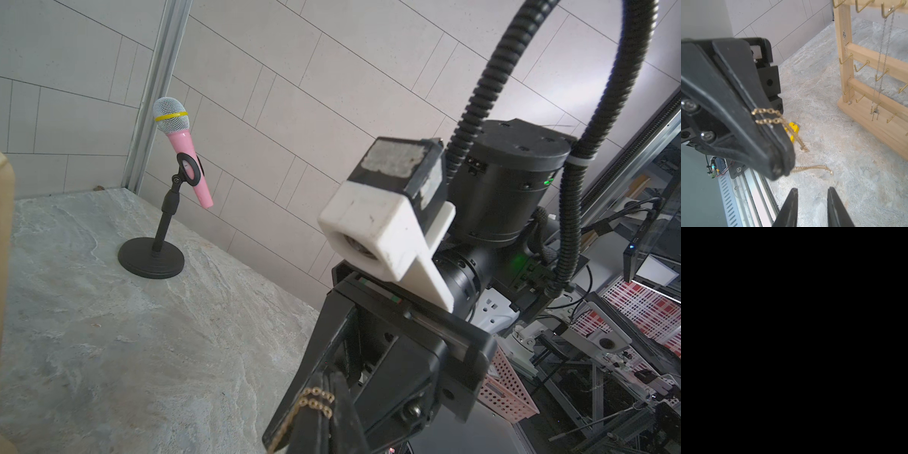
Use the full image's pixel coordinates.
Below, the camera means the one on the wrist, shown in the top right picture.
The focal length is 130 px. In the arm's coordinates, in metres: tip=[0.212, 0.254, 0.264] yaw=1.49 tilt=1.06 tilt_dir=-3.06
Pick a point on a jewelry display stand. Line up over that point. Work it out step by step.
Jewelry display stand: at (900, 65)
Where the gripper would land: (812, 193)
Error right in the picture: about 0.132 m
Error up in the picture: about 0.175 m
Picture right, in the arm's axes = (cos(yaw), sin(yaw)) = (cos(1.49), sin(1.49)) = (0.081, 0.997)
Picture up, in the arm's axes = (-sin(yaw), cos(yaw)) = (-0.997, 0.081)
Move = error right * picture right + error up * picture up = 0.132 * (0.081, 0.997) + 0.175 * (-0.997, 0.081) = (-0.164, 0.146) m
Target = tip + move = (0.212, 0.254) + (-0.164, 0.146) = (0.048, 0.400) m
Length of the move = sqrt((-0.164)^2 + 0.146^2) = 0.220 m
Lined up before moving (within 0.02 m)? 0.220 >= 0.02, so no
